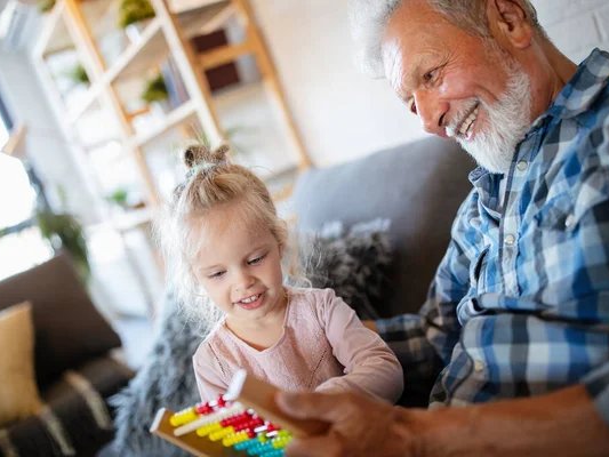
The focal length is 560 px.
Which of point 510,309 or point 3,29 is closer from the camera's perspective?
point 510,309

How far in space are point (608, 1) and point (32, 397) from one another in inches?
88.6

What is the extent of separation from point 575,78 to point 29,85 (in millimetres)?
5360

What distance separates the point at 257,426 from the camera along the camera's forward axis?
846 mm

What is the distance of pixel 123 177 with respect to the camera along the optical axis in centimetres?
476

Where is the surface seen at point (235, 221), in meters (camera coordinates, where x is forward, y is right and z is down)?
(1.09, -0.13, -0.01)

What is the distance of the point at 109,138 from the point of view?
14.7 feet

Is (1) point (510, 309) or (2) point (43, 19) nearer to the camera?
(1) point (510, 309)

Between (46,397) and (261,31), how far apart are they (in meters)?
1.87

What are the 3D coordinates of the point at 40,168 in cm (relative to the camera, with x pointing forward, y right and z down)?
(529, -248, -56)

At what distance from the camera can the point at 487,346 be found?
896 mm

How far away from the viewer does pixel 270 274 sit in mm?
1094

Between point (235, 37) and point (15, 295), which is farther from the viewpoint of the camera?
point (235, 37)

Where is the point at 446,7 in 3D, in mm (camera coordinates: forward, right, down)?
(1035, 261, -408)

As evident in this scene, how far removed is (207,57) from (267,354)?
182 cm

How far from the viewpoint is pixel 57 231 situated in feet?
14.2

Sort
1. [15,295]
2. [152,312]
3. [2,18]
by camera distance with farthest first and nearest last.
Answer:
[152,312]
[2,18]
[15,295]

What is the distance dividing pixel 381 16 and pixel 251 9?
175cm

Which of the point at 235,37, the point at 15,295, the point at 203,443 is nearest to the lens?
the point at 203,443

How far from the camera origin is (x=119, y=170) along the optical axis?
4739mm

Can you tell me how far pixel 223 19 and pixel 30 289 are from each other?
1590 mm

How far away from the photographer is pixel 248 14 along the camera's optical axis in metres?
2.65

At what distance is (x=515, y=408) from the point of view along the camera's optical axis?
2.25 ft
